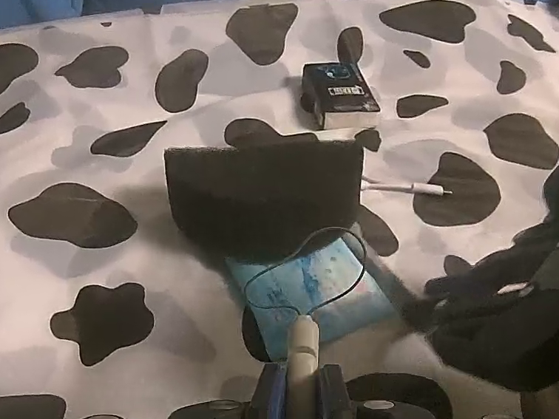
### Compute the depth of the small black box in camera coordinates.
The small black box lies at roughly 441 mm from the camera.

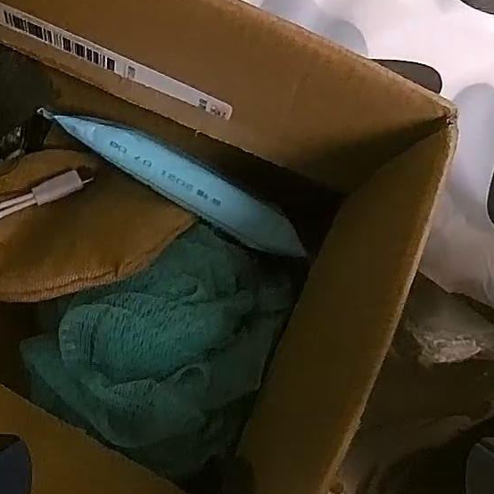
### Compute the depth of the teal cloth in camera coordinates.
The teal cloth lies at roughly 235 mm from the camera.

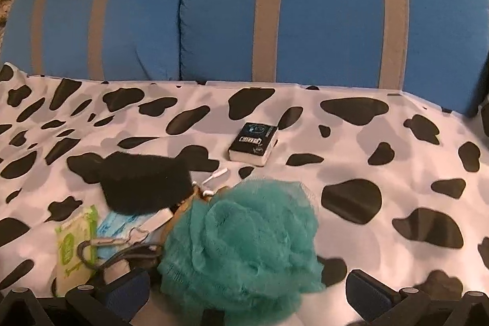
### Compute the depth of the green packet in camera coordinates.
The green packet lies at roughly 286 mm from the camera.

